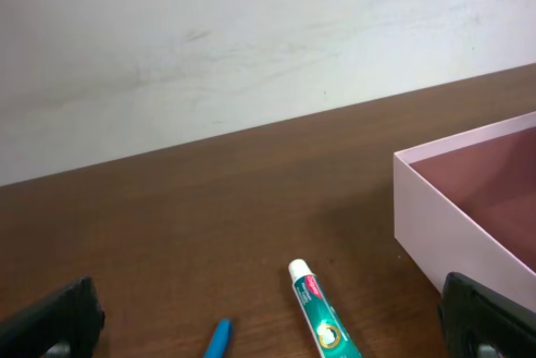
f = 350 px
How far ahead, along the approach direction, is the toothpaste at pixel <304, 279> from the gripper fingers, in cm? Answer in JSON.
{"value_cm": 14.6}
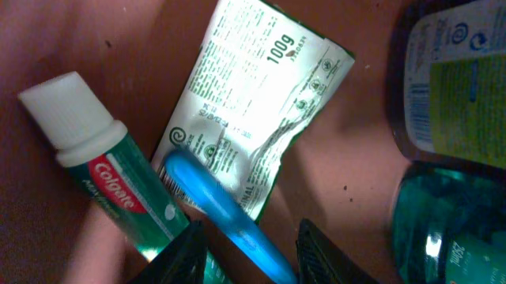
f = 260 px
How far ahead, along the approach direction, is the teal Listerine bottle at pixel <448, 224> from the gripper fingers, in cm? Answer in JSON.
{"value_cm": 1.7}
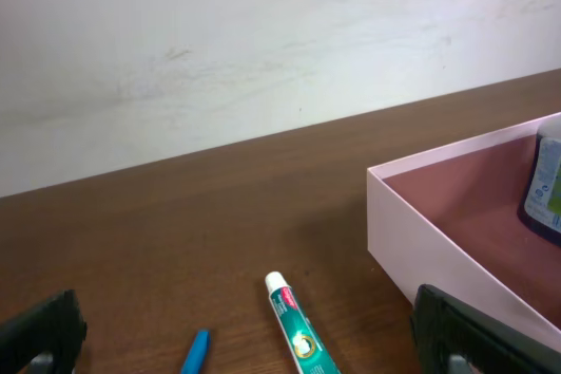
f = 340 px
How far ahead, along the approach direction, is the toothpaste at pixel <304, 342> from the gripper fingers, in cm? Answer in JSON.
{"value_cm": 9.8}
